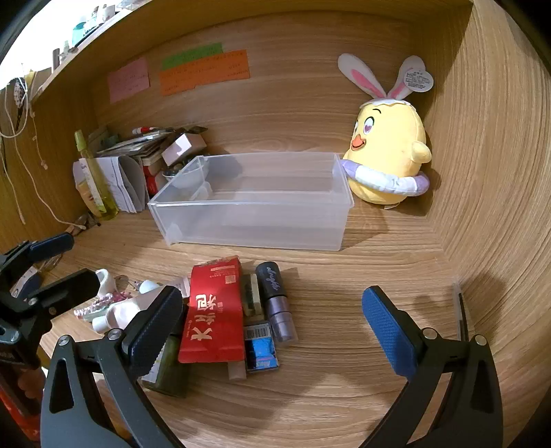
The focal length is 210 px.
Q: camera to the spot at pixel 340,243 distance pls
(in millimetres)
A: Looks like 253 millimetres.
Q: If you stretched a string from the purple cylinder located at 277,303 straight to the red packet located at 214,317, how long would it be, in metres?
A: Around 0.06 metres, point to point.
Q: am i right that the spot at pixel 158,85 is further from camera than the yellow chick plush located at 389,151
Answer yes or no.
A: Yes.
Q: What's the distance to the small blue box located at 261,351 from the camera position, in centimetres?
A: The depth is 17 centimetres.
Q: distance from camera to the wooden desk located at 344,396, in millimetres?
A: Estimated at 130 millimetres.
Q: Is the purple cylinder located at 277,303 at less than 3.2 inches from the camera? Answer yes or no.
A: No.
